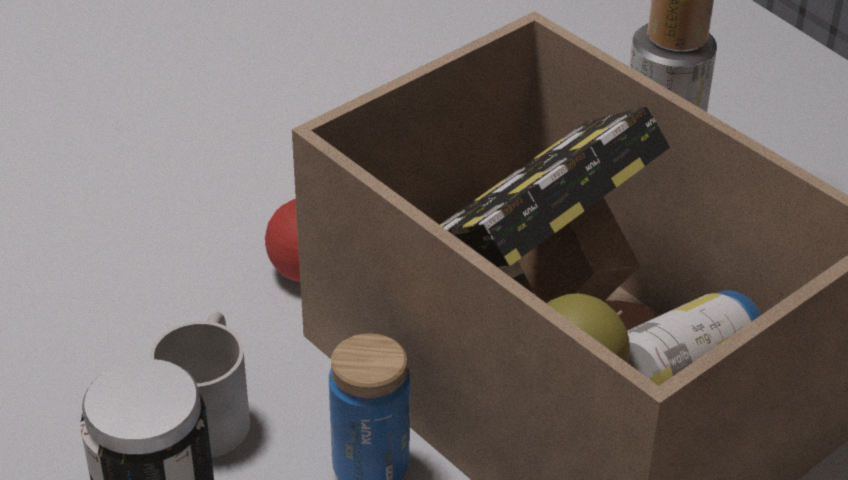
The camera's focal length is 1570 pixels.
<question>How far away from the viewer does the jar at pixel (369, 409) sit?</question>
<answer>45.3 in</answer>
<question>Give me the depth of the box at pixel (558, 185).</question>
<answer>45.9 in</answer>
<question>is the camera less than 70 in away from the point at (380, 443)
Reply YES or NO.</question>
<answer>YES</answer>
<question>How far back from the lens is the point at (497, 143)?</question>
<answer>54.3 in</answer>
